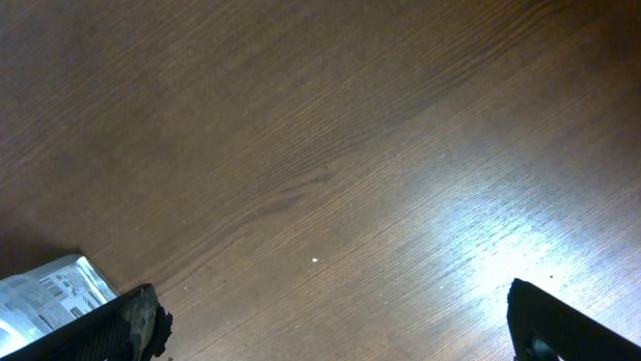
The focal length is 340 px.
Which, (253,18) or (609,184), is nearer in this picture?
(253,18)

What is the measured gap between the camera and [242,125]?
31.7 centimetres

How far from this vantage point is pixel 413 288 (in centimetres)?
34.4

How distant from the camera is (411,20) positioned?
31.1 cm

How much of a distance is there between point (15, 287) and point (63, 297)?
33 mm

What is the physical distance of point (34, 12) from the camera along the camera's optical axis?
0.975 ft

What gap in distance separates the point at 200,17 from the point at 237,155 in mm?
129

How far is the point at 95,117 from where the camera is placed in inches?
12.21

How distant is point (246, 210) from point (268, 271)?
0.214ft

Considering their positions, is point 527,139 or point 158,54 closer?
point 158,54

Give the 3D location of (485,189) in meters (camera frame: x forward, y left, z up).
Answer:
(0.334, -0.165, -0.009)

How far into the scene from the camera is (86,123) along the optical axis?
1.018ft

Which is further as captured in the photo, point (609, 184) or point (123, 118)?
point (609, 184)

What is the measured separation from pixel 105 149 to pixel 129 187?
4.1cm

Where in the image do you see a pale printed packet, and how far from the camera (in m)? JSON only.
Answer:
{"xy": [44, 290], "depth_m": 0.260}

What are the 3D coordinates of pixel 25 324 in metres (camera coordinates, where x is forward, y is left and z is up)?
(0.238, 0.210, -0.102)

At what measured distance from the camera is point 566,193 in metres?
0.338

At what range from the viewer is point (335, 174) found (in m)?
0.326
